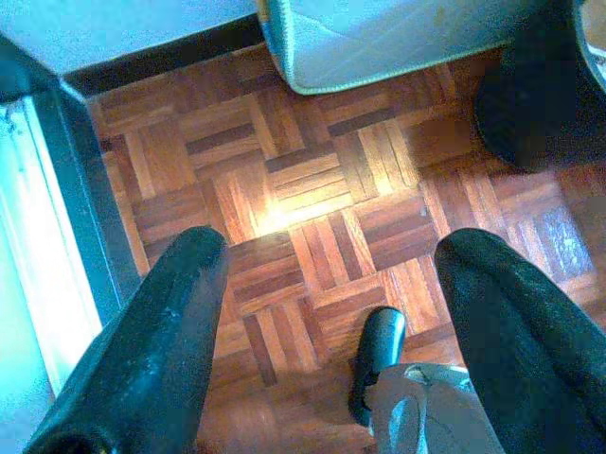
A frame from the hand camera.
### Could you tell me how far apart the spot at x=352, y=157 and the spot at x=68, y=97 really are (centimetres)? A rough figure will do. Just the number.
49

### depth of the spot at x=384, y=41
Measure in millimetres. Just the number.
539

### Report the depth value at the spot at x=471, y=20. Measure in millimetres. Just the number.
556

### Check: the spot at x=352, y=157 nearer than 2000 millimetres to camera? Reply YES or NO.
YES

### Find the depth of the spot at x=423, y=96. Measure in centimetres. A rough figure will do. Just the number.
68

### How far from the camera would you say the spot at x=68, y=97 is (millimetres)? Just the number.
629

